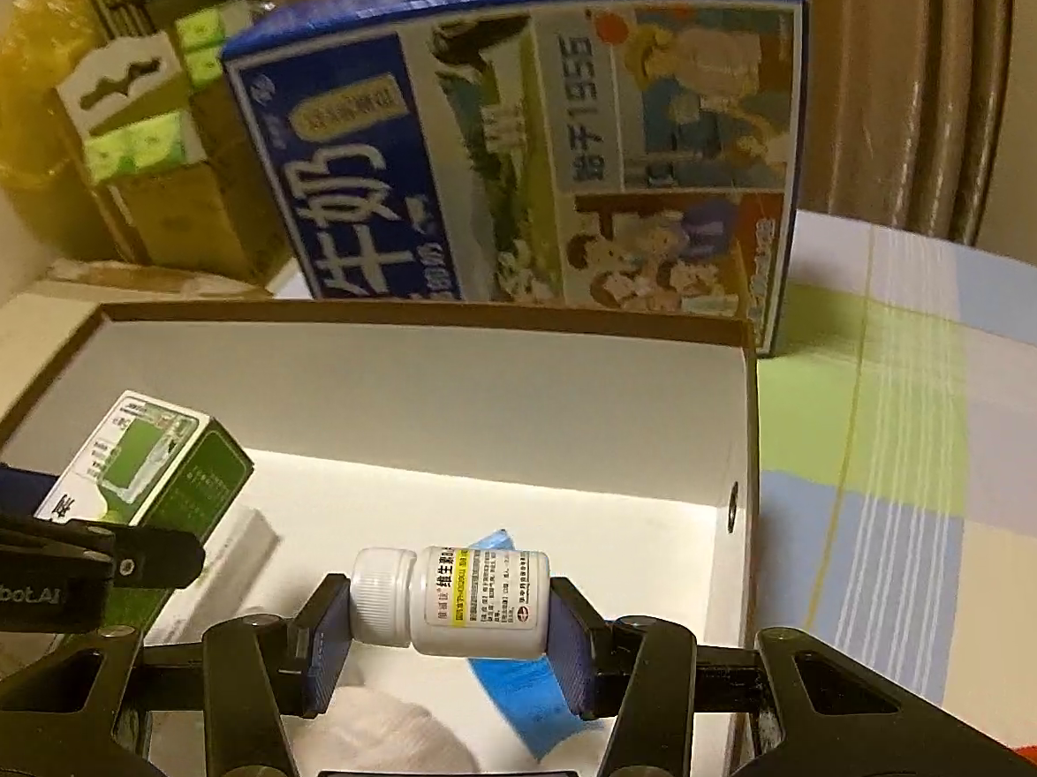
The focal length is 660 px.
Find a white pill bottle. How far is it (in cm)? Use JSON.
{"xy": [446, 601], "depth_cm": 13.0}
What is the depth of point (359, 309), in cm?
28.3
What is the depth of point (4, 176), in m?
1.198
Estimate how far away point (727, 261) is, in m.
0.324
